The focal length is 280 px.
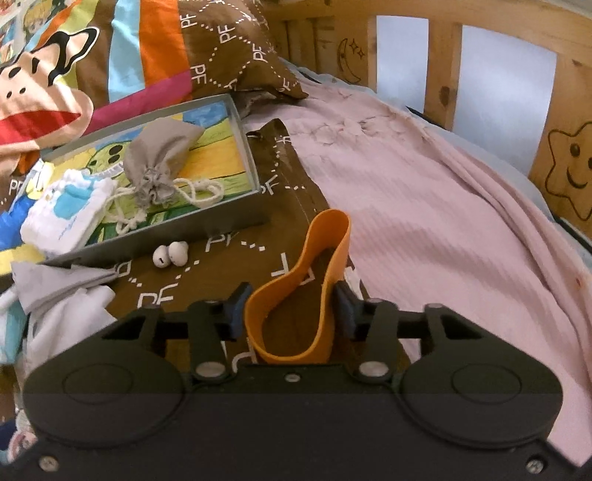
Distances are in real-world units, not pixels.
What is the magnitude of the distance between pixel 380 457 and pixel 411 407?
0.01m

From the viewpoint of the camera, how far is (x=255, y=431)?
37 mm

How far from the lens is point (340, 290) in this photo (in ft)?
0.36

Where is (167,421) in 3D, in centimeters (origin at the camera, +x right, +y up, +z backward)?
(-2.2, -3.3, -3.6)

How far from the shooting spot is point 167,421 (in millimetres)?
36

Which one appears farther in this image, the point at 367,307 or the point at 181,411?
the point at 367,307

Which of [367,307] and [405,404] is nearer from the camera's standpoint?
[405,404]

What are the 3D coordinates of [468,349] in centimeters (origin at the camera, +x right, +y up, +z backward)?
(4.1, -2.8, -5.2)

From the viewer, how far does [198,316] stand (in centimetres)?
8.4

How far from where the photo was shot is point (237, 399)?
0.142 feet

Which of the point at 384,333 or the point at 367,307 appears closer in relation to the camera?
the point at 384,333

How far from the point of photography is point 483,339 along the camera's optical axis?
0.06 metres

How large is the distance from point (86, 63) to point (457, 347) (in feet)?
1.86

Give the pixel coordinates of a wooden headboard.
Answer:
[444, 59]

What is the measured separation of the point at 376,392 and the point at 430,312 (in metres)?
0.04

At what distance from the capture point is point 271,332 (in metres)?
0.14

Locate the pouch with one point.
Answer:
(157,167)

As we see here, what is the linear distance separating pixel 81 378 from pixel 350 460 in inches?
2.14

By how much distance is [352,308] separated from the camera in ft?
0.30

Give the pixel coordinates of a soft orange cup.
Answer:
(307, 292)

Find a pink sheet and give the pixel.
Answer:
(426, 207)
